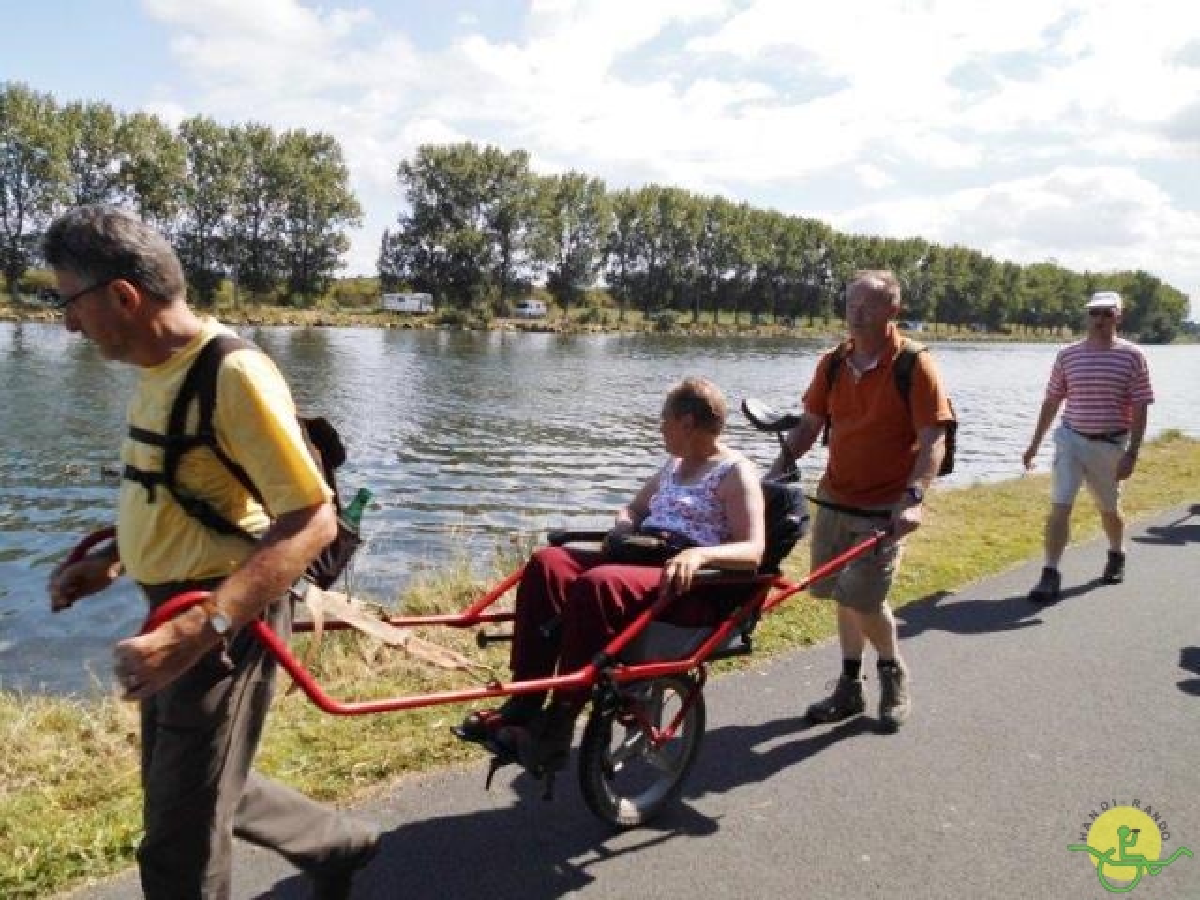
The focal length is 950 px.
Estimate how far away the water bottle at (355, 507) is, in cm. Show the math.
Edges: (365, 487), (348, 526)
Real size: about 13.2 cm
Apparent size = sqrt((365 - 348)^2 + (526 - 487)^2) = 43 px
Depth = focal length * real size / apparent size = 950 * 13.2 / 43 = 291.6 cm
